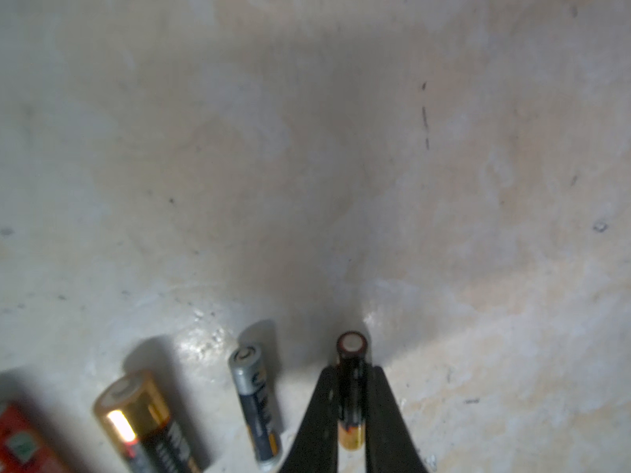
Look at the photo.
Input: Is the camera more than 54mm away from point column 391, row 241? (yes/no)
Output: Yes.
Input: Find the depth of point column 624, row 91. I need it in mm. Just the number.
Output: 81
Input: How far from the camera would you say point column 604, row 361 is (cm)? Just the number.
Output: 11.7
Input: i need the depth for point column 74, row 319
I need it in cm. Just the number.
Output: 8.1
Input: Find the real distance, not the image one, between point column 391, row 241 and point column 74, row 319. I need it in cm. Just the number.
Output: 9.5
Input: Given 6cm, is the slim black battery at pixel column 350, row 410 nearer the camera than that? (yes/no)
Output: No.
